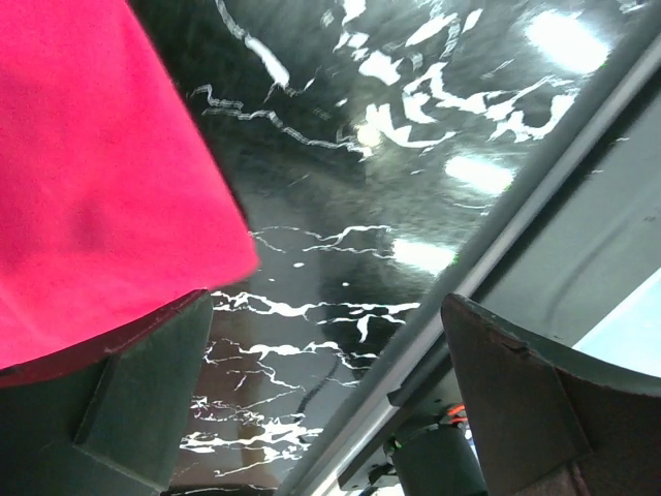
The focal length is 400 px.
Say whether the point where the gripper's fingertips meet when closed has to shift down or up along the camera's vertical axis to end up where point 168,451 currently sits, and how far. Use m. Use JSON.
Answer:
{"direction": "down", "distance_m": 0.036}

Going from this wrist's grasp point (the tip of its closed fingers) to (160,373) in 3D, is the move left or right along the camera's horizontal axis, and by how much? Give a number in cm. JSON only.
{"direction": "left", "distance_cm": 4.3}

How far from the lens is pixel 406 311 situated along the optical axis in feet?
0.779

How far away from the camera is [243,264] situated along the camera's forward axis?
183 mm

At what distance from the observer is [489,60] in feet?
0.495

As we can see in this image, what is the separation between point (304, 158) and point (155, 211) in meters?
0.061

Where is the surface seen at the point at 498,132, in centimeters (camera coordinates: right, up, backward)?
(7.2, 5.1, -17.3)

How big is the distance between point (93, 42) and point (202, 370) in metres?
0.169

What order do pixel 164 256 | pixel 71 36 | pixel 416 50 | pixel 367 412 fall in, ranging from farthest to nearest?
pixel 367 412, pixel 164 256, pixel 416 50, pixel 71 36

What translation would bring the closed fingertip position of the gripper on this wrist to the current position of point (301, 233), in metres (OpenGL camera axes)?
(-0.012, 0.028, -0.032)

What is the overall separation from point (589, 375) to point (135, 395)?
0.096 m

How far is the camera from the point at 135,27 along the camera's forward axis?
0.376 feet

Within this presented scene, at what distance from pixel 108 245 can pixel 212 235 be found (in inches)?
1.57

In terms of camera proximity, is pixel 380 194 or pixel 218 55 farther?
pixel 380 194

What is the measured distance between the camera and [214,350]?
0.217 m

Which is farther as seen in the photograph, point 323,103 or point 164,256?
point 164,256

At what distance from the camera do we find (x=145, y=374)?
9.6 cm

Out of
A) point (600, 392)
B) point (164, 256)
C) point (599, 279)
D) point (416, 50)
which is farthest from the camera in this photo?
point (599, 279)

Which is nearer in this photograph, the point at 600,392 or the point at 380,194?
the point at 600,392

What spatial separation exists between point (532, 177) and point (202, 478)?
31.3cm

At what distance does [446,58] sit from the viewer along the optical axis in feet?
0.481

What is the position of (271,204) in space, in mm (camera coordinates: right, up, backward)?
(-25, 20, -168)

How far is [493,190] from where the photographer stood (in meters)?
0.193

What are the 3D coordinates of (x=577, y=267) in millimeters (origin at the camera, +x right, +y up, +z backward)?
(153, -9, -248)

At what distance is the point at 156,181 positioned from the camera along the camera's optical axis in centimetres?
14.7

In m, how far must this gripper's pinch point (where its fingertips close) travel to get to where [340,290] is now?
0.063

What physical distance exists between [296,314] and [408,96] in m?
0.122
